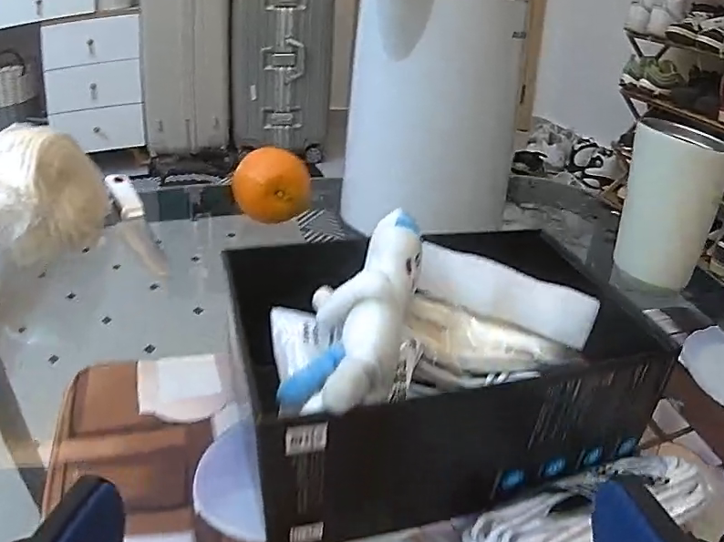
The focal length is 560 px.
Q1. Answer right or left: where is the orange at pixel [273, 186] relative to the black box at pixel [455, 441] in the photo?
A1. left

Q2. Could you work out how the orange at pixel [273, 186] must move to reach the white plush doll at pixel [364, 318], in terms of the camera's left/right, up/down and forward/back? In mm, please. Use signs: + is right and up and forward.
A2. [+70, -103, -227]

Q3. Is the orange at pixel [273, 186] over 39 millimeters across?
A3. yes

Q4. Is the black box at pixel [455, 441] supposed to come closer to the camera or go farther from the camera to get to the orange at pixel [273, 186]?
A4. farther

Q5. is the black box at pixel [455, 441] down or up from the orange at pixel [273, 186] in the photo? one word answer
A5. down

